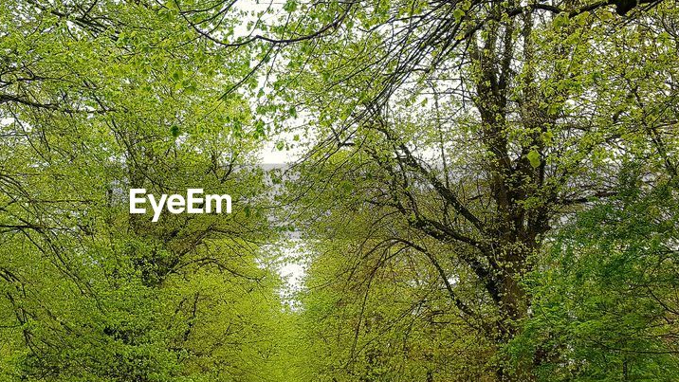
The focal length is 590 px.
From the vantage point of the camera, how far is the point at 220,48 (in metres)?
6.44

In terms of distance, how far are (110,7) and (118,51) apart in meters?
2.71

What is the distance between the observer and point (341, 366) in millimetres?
16348

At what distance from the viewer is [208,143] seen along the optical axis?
17.3 m

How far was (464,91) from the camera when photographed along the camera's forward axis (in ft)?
44.2

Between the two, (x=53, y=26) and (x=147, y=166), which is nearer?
(x=53, y=26)

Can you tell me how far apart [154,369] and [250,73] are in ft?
45.6

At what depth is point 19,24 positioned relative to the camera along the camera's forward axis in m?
10.1

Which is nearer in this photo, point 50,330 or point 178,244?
point 50,330

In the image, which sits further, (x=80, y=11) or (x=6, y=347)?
(x=6, y=347)

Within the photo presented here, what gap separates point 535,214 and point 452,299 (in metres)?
2.96

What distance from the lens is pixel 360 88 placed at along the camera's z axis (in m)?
6.39

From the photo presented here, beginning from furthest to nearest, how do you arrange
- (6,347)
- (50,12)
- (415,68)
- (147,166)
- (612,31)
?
1. (6,347)
2. (147,166)
3. (50,12)
4. (612,31)
5. (415,68)

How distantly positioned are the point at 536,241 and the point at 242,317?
1552cm

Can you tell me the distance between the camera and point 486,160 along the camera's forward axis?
14293 mm

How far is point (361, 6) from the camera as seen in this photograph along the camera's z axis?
641 cm

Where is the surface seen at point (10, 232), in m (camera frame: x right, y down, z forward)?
(-7.38, 0.94, 12.56)

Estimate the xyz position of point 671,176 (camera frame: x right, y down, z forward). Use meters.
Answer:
(5.17, -0.22, 9.74)

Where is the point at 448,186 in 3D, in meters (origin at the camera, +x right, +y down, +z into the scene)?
(2.76, -0.11, 15.58)

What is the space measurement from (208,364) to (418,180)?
15022 millimetres

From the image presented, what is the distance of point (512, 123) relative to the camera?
13629 mm

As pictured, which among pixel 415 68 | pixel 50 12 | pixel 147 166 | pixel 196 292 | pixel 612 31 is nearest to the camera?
pixel 415 68

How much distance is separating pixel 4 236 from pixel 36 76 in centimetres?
556
